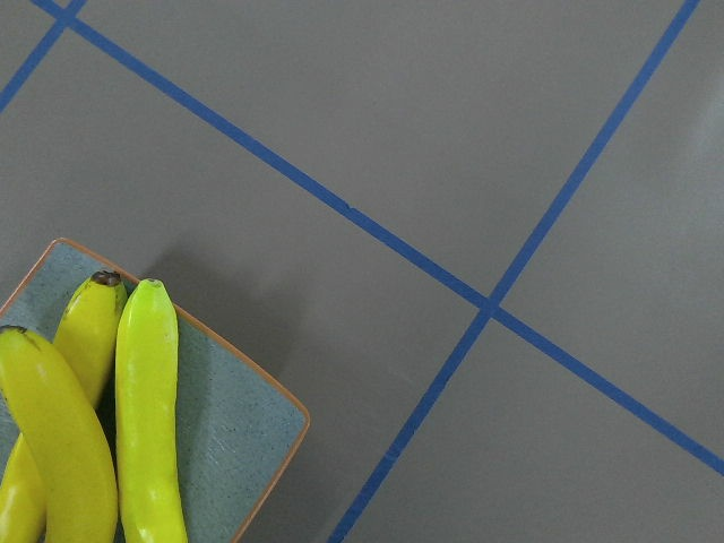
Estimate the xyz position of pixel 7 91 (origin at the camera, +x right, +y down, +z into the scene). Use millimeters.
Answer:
(-279, -144, 411)

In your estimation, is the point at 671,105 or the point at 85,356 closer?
the point at 85,356

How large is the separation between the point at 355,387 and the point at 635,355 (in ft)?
0.721

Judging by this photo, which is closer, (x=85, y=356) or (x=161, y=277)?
(x=85, y=356)

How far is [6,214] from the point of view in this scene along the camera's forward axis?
15.98 inches

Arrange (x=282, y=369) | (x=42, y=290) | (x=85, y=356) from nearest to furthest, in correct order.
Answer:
(x=85, y=356)
(x=42, y=290)
(x=282, y=369)

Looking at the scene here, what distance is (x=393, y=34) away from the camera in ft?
1.383

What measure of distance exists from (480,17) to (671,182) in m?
0.203

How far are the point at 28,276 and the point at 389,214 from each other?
255mm

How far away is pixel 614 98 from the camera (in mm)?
422

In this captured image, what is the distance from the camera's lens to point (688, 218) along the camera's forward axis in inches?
16.45

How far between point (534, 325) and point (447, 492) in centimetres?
14.5

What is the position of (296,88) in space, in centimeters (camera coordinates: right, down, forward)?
(-5.1, -14.7, 41.7)

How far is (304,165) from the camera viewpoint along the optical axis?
0.413 meters

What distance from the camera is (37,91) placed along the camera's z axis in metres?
0.412

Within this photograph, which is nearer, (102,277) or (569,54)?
(102,277)

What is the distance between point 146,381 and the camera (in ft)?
1.059

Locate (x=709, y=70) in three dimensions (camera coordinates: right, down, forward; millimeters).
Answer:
(284, -166, 425)

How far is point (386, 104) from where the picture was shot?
418 mm

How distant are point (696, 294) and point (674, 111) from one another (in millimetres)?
149

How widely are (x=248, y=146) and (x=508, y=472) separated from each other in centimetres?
32.3

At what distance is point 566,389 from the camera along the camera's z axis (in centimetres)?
40.8

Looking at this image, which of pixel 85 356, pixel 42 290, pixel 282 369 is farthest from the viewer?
pixel 282 369
